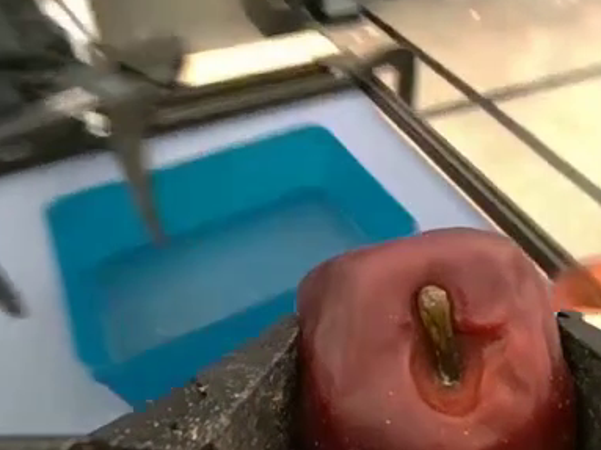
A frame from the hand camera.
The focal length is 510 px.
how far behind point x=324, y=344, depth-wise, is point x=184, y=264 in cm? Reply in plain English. Looks like 37.5 centimeters.
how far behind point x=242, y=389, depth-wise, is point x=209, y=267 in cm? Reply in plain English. Looks like 39.0 centimeters.
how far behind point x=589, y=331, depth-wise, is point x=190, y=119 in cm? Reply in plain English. Looks like 53.8 centimeters.
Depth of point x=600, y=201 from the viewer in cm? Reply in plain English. Maybe 167.6 centimeters.
